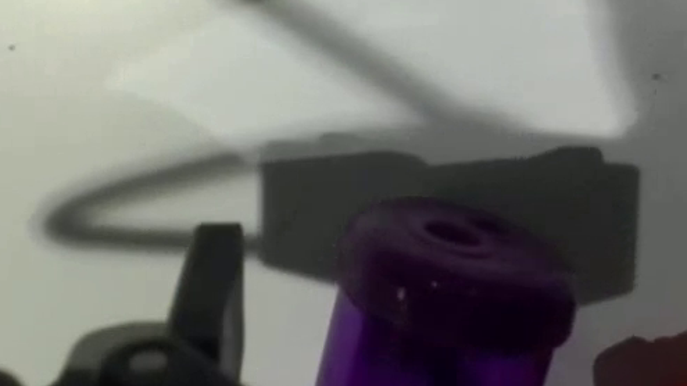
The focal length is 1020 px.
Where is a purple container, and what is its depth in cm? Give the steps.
Position in the image: (455, 306)
Opposite edges: (335, 306), (544, 383)
Apparent size = sqrt((544 - 335)^2 + (383 - 306)^2) = 223 px
True size: about 4.2 cm
Depth = focal length * true size / apparent size = 1020 * 4.2 / 223 = 19.2 cm
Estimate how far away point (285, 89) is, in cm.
21.1
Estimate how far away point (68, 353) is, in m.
0.226
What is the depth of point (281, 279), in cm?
22.1
